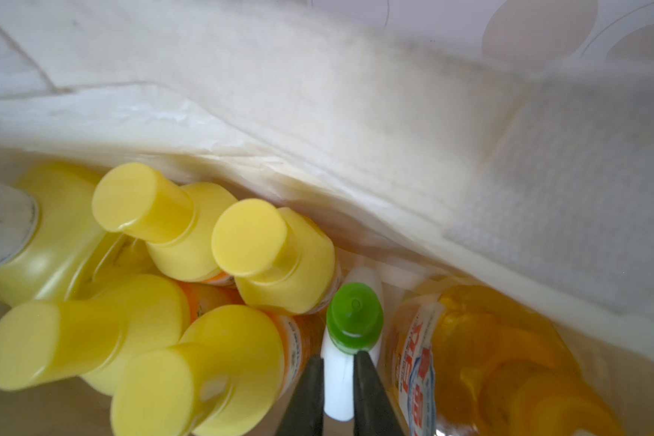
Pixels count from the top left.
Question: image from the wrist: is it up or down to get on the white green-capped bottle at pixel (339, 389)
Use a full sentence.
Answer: Judging by the wrist camera, the tool tip reaches alignment with the white green-capped bottle at pixel (339, 389) by moving down.

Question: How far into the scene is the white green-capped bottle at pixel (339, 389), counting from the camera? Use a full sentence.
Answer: The white green-capped bottle at pixel (339, 389) lies at roughly 5.3 in from the camera.

